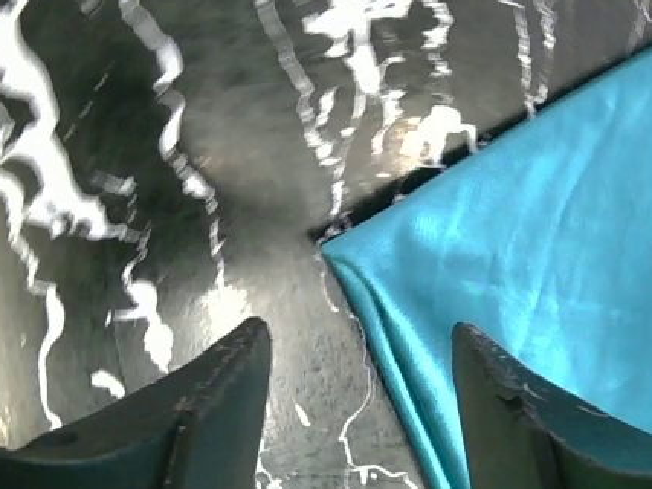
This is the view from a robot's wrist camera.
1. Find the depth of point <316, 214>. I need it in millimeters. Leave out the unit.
205
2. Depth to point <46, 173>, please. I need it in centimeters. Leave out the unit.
17.3
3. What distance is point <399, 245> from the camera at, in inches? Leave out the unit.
8.5
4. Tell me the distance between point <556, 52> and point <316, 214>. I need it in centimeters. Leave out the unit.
11.6
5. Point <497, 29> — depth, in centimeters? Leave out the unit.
21.6
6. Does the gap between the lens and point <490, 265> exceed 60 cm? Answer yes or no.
No
